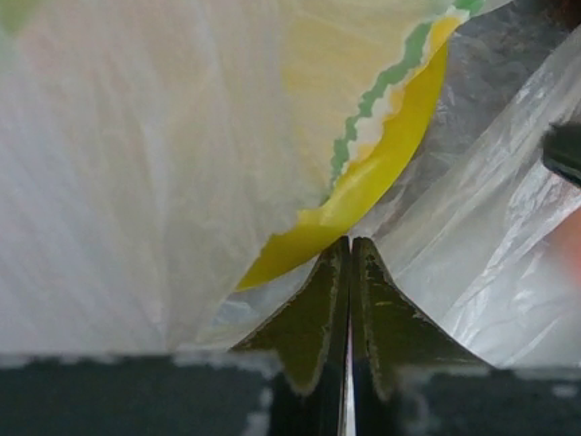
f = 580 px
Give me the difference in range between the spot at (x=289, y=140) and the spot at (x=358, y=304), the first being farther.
~3.0 cm
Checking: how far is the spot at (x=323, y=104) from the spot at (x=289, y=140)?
~1.2 cm
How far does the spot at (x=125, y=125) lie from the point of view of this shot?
~14.4 cm
